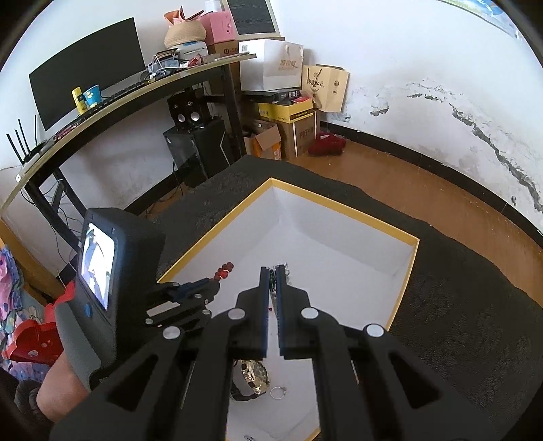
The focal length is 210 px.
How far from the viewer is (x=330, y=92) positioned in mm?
1183

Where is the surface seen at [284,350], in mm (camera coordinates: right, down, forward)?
(4, 45, 62)

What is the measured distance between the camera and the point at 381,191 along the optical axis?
1.08 metres

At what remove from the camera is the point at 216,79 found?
107.0cm

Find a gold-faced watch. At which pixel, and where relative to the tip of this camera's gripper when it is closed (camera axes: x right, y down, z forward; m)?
(251, 375), offset (-0.026, 0.137, 0.060)

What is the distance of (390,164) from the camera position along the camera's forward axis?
4.102ft

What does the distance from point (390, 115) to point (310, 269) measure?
1.38 metres

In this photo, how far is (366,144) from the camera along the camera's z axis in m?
1.42

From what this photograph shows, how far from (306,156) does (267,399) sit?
139.3cm

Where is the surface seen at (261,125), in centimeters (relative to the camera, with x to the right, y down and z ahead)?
(-7.3, -62.2, 122.5)

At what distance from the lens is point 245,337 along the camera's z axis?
0.217 ft

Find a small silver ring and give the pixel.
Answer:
(278, 392)

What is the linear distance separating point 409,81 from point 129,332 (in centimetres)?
155.6

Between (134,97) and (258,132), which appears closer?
(134,97)

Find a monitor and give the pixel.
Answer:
(85,64)

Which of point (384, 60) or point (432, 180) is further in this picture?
point (432, 180)

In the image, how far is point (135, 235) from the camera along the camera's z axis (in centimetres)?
8.9

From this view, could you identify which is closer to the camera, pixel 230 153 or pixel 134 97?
pixel 134 97

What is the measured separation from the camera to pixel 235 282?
0.33 m

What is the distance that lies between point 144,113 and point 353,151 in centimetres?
142.9
